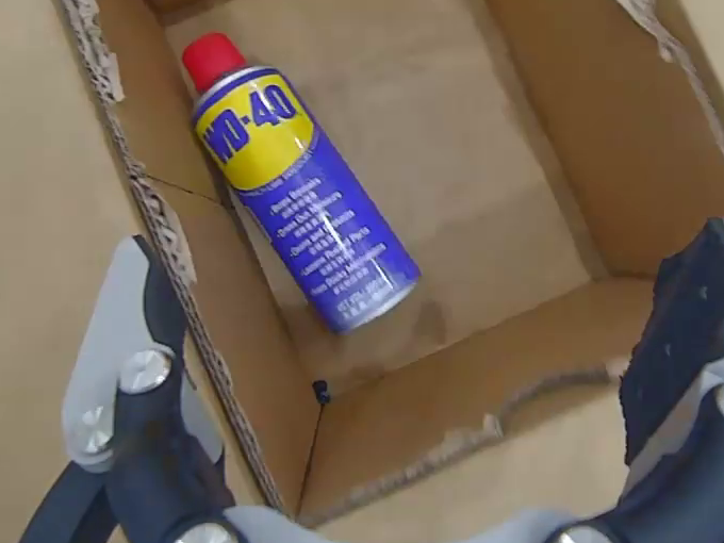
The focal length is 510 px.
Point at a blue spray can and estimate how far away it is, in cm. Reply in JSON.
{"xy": [258, 129], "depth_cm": 27.8}
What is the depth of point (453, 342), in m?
0.34
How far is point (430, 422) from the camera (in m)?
0.22
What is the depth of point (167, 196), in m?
0.20
